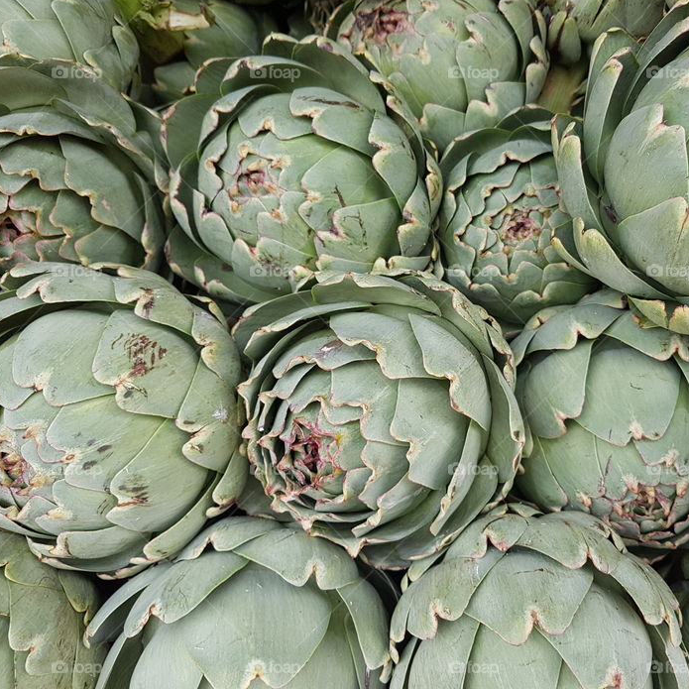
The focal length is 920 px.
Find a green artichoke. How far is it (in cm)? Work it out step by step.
Pixel: (381, 412)
Edges: (289, 295), (466, 525)
Size in the image = √((466 − 289)² + (525 − 295)²) = 290 px
True size ≈ 10.5 cm
Distance = focal length × true size / size in the image = 920 × 10.5 / 290 = 33.3 cm
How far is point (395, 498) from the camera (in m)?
0.327
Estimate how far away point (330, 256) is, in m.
0.362
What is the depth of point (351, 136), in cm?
36.2
